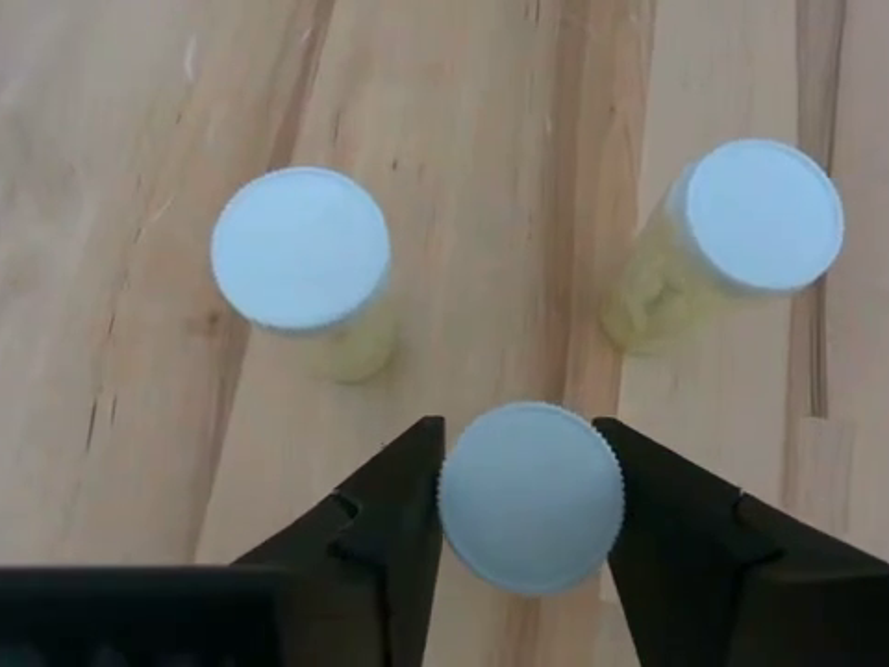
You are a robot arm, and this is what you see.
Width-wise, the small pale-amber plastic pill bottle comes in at 2.6 centimeters.
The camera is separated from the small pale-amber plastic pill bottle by 8.2 centimeters.
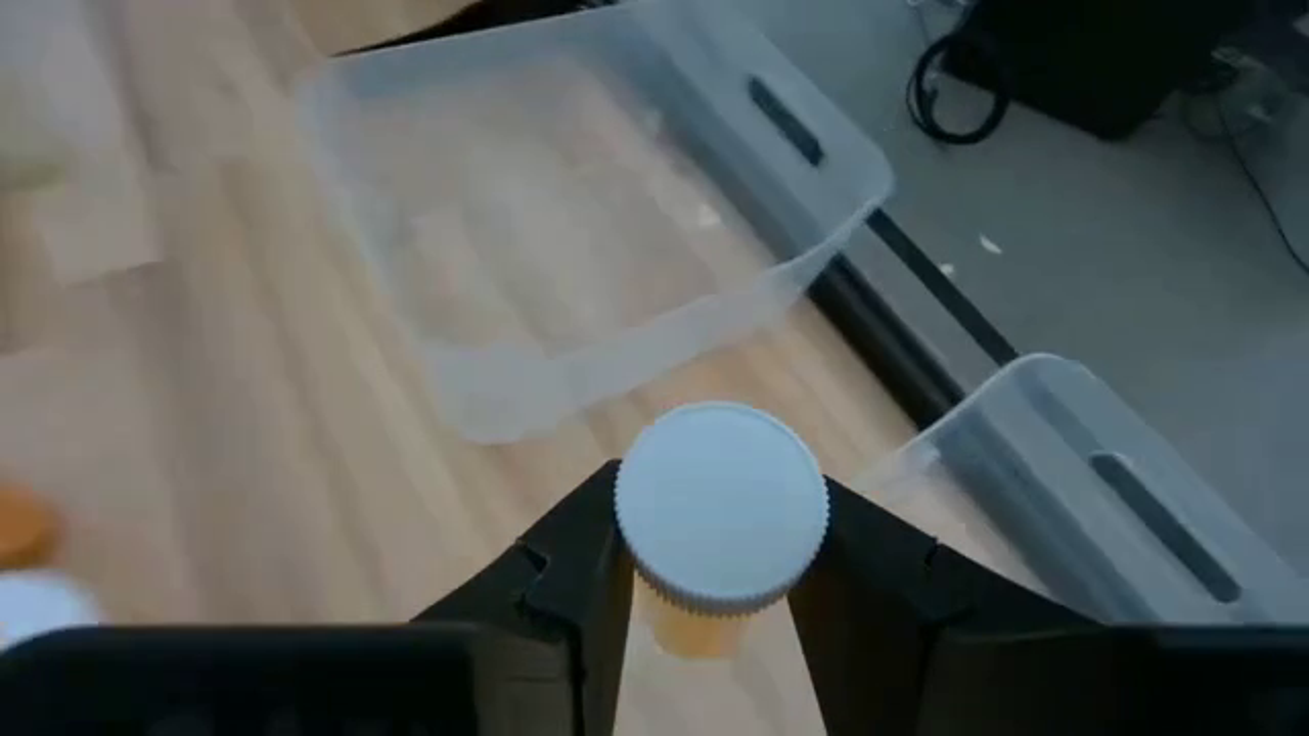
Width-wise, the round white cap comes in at 2.5 centimeters.
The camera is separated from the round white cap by 7.6 centimeters.
